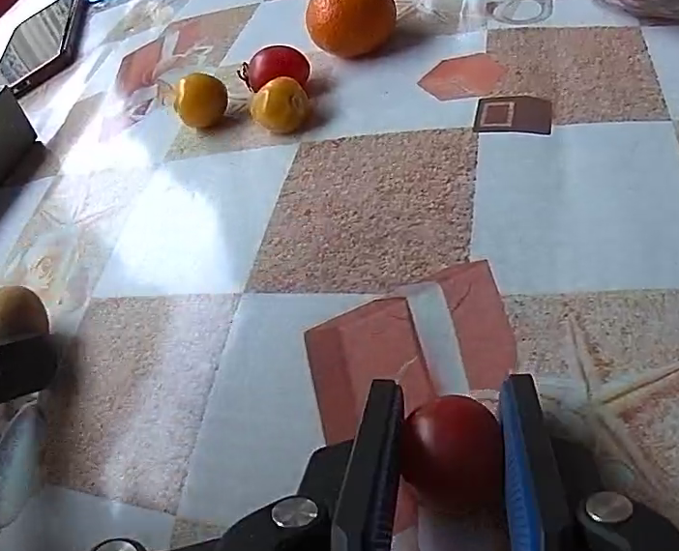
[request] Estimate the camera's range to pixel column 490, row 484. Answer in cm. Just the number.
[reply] 10.5
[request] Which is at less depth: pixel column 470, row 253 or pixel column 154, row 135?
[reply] pixel column 470, row 253
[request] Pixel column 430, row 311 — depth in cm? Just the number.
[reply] 14.9
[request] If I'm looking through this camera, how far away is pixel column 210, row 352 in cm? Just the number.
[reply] 16.3
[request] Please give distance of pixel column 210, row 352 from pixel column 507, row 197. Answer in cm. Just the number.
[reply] 9.5
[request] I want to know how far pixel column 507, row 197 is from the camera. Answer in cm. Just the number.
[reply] 16.5
